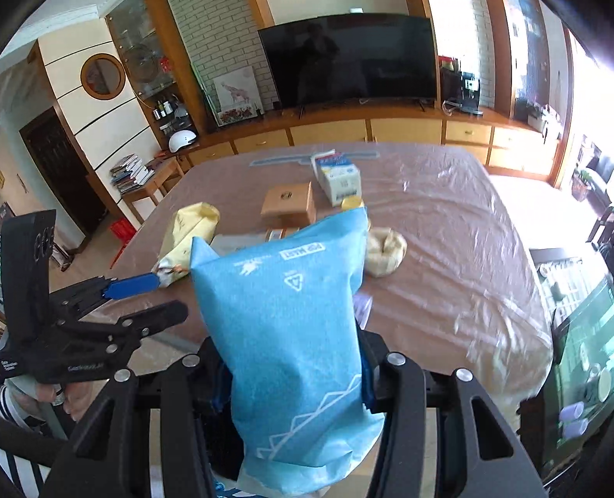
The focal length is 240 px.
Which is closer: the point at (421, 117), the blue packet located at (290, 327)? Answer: blue packet located at (290, 327)
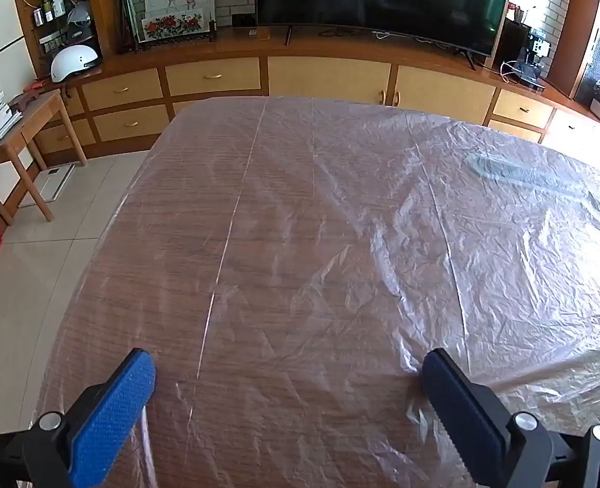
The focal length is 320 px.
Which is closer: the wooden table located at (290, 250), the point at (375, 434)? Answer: point at (375, 434)
